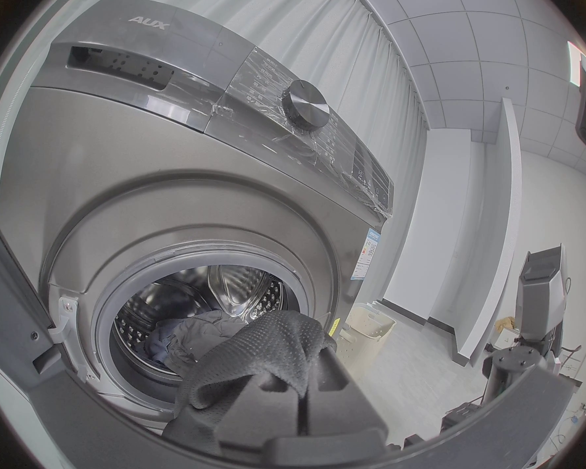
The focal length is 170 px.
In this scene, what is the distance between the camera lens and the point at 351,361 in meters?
0.59

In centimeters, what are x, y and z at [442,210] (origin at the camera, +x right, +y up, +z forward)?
(194.9, 31.2, 174.7)

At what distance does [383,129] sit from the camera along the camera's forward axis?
121.9cm

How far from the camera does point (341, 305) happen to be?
334 mm

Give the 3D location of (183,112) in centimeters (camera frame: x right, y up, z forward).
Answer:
(-8.9, 9.9, 10.6)

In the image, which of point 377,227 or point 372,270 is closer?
point 377,227

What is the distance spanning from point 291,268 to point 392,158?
5.594 ft

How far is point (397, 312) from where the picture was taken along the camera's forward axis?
1.96 m

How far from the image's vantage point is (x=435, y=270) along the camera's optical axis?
1725mm

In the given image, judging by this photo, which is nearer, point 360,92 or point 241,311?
point 241,311

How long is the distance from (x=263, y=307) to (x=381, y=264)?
67.17 inches

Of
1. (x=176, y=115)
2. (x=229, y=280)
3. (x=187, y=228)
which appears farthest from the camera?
(x=229, y=280)

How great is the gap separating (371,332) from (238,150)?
110.4 centimetres

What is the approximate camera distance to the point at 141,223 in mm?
120

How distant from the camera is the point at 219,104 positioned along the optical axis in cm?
11.7

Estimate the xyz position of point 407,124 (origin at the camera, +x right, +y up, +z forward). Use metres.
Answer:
(1.271, 1.247, 1.471)

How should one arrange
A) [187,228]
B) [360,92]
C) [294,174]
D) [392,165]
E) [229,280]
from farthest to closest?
[392,165] > [360,92] > [229,280] > [294,174] > [187,228]

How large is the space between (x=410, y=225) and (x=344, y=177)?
7.879ft

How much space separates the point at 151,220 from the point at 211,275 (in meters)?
0.36

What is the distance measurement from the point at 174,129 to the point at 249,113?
0.07 m

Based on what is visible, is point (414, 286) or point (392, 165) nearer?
point (392, 165)

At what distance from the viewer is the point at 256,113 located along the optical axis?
135 mm

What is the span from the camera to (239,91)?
0.12 meters
